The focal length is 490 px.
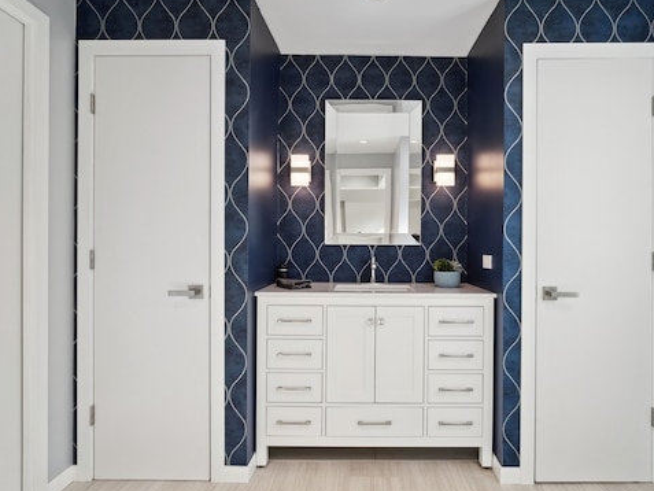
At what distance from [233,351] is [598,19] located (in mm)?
2643

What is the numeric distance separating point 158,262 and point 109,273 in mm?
276

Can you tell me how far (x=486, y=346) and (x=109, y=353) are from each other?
81.5 inches

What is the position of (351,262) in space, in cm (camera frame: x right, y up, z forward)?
(18, -13, 354)

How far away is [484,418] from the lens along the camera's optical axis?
2.72 metres

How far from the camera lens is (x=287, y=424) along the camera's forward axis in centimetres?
282

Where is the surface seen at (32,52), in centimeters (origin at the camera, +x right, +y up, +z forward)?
(-137, 90, 241)

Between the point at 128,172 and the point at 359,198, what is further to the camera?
the point at 359,198

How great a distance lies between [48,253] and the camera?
249cm

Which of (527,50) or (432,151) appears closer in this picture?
(527,50)

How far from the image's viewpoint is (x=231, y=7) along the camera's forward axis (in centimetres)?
269

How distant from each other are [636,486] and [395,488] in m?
1.27

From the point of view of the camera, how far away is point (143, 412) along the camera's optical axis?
8.79 ft

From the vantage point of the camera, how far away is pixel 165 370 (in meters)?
2.67

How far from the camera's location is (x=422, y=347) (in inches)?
109

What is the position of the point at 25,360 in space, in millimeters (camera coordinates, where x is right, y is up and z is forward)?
(-1390, -531, 2358)

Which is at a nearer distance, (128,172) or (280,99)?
(128,172)

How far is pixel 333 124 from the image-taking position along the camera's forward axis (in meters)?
3.53

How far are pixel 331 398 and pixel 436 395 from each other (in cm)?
61

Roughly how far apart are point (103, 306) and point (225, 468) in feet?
3.55

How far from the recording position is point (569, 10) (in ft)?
8.40
